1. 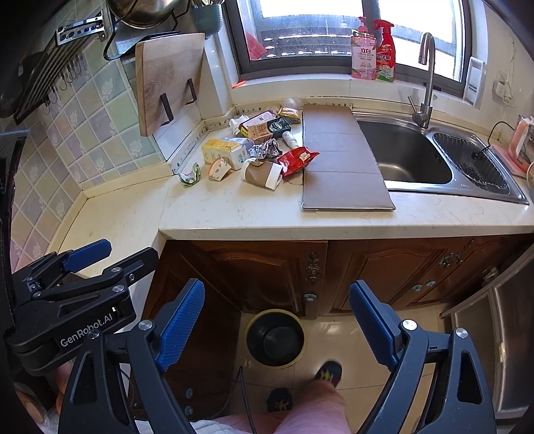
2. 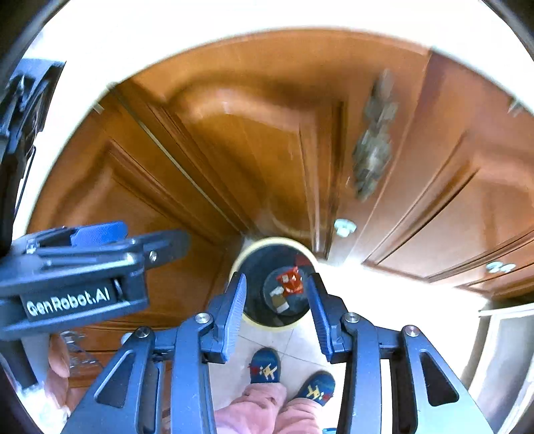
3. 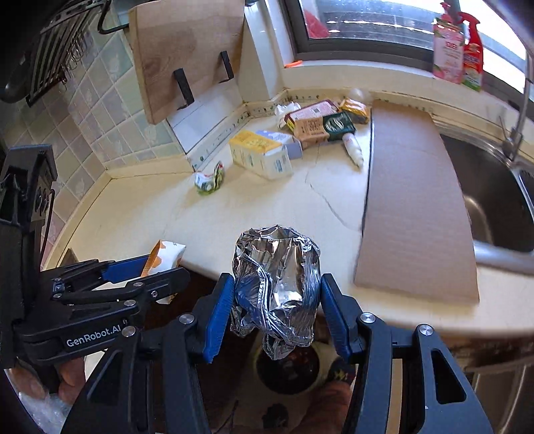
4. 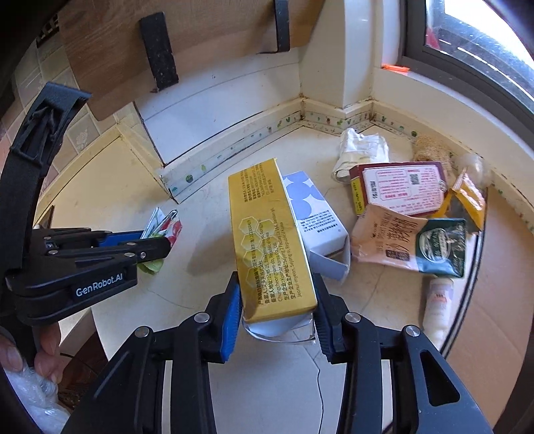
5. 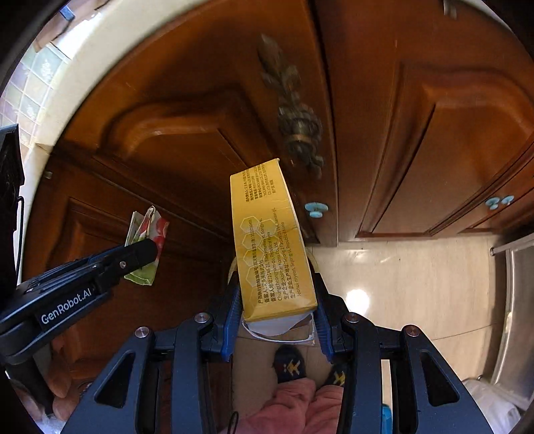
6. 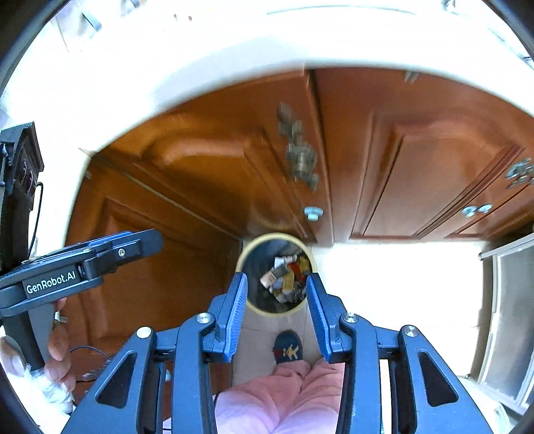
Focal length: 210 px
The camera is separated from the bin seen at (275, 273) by 685 millimeters.
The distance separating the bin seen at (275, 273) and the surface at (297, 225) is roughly 228 millimeters.
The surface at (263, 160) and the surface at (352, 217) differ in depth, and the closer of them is the surface at (263, 160).
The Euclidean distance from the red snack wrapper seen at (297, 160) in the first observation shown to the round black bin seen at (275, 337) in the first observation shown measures 849 millimeters.
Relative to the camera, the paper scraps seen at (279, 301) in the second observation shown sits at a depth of 661 millimeters.
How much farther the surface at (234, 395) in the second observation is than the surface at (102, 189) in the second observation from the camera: 355 millimeters.
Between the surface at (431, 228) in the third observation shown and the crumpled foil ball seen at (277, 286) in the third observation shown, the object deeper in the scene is the surface at (431, 228) in the third observation shown.
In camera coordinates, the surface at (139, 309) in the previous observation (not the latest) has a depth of 353 millimeters.
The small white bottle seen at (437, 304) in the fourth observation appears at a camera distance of 121 millimeters.
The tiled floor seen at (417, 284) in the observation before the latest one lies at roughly 575 millimeters from the camera.
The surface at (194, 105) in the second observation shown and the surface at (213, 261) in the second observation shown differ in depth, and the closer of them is the surface at (194, 105) in the second observation shown.
